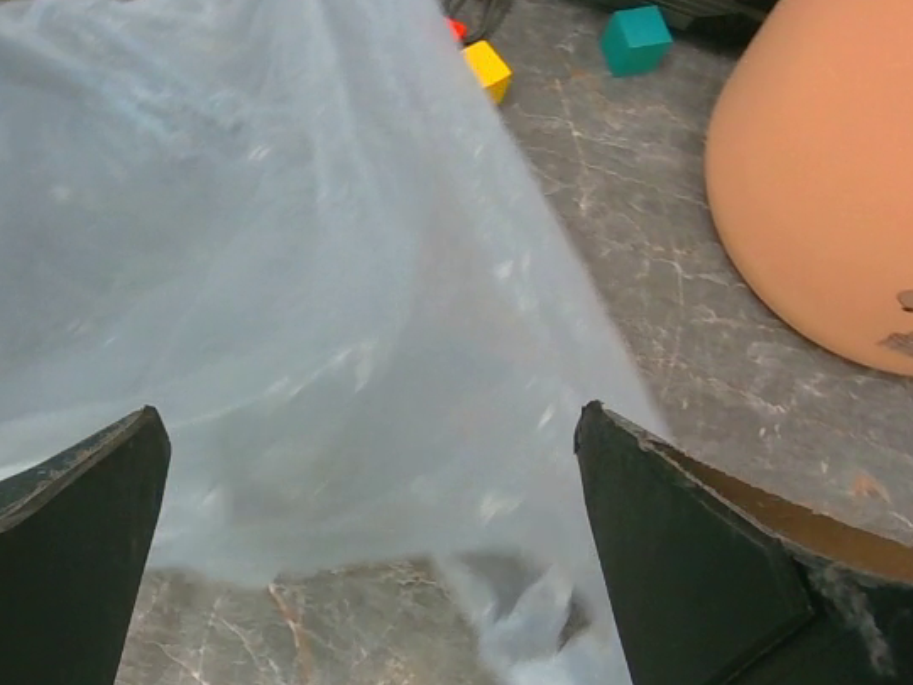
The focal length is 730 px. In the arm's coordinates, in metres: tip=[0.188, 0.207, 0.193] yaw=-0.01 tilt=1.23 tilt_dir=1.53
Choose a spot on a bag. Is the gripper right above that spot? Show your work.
Bag: at (225, 274)
Where the gripper would land: (349, 517)
Error right in the picture ≈ -0.053 m
Error up in the picture ≈ 0.097 m
Picture right, in the arm's axes = (cos(yaw), sin(yaw)) = (cos(-0.01), sin(-0.01)) = (1.000, -0.010)
Picture up, in the arm's axes = (-sin(yaw), cos(yaw)) = (0.010, 1.000)
Move = error right * picture right + error up * picture up = -0.053 * (1.000, -0.010) + 0.097 * (0.010, 1.000) = (-0.052, 0.098) m
Target = tip + move = (0.188, 0.207) + (-0.052, 0.098) = (0.136, 0.305) m
Length of the move = sqrt((-0.052)^2 + 0.098^2) = 0.111 m
Lined up (within 0.02 m)? 0.111 >= 0.02, so no
